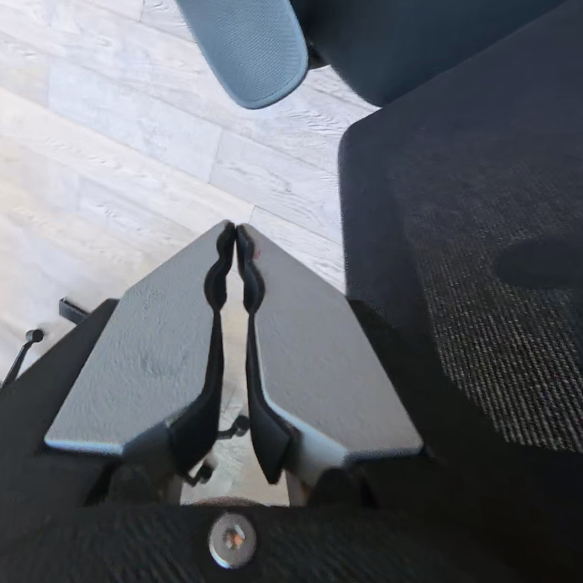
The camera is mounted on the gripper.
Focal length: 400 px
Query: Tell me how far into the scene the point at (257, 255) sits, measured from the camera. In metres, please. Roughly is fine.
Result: 0.11 m
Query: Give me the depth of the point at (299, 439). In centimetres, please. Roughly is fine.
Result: 7 cm
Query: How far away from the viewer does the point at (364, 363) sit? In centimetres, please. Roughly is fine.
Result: 8 cm
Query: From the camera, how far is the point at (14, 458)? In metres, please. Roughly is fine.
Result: 0.06 m
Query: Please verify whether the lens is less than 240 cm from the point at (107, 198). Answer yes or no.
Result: Yes
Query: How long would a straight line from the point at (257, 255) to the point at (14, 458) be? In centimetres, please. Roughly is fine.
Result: 7 cm
